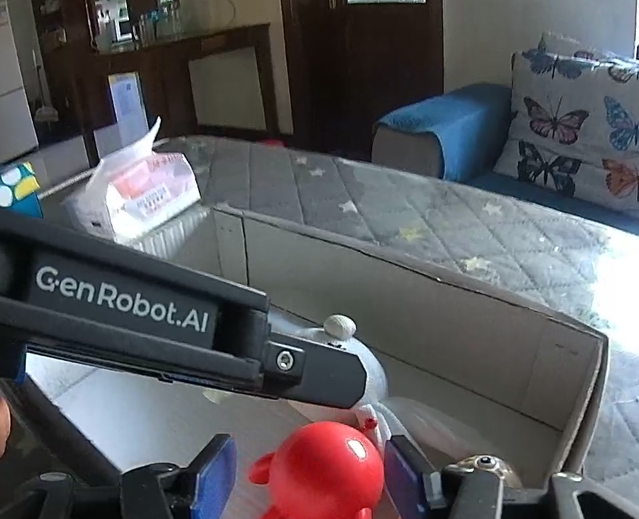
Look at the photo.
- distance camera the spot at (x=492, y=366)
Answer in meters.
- 0.257 meters.
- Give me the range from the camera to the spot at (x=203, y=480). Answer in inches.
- 3.6 inches.
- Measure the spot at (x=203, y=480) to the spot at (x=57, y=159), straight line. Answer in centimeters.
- 388.1 centimeters.
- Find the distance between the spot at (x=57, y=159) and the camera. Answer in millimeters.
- 3340 millimeters.
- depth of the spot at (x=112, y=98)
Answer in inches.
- 142.2 inches.
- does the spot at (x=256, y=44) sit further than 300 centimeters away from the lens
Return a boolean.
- False
